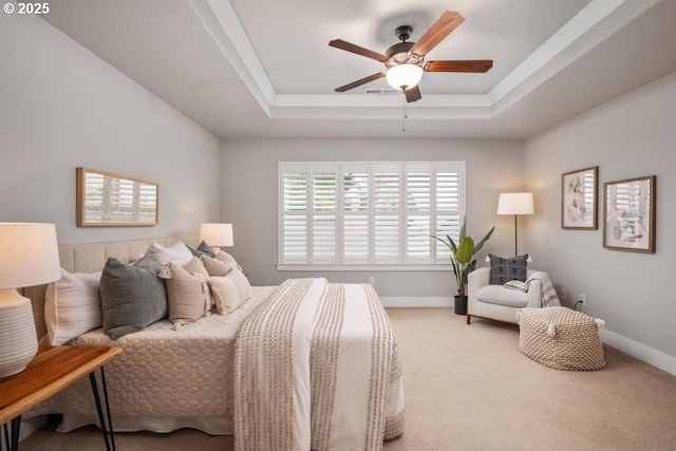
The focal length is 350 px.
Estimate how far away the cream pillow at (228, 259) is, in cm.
358.6
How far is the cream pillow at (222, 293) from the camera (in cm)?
248.2
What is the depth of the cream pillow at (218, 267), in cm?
293.0
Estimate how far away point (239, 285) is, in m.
2.819
